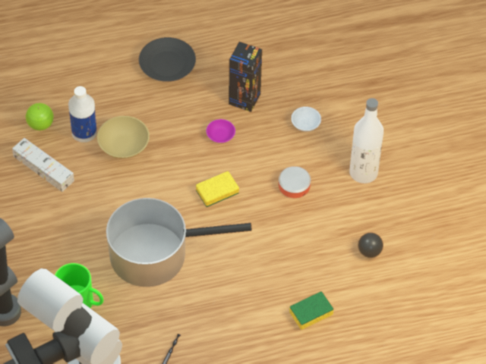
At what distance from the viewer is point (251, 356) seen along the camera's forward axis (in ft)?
13.977

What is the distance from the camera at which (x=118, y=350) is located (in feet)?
13.612

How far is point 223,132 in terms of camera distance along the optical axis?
465.2cm

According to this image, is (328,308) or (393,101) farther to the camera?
(393,101)

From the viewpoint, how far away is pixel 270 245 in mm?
4449

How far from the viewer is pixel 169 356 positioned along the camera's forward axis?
424.6cm

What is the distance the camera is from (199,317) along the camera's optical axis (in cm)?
432.2

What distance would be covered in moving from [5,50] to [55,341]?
48.91 inches

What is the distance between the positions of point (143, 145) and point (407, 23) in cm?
86.4

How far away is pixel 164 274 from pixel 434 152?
83.1 centimetres

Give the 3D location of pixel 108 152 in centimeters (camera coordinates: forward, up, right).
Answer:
(459.4, 8.0, -36.0)

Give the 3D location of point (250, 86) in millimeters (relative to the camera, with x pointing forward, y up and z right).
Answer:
(4605, 258, 19)

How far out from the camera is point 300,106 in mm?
4711

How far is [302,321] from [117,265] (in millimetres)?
490

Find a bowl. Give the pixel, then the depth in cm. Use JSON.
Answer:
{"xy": [220, 130], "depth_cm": 465.5}

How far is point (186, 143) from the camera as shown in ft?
15.201

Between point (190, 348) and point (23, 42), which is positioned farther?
point (23, 42)
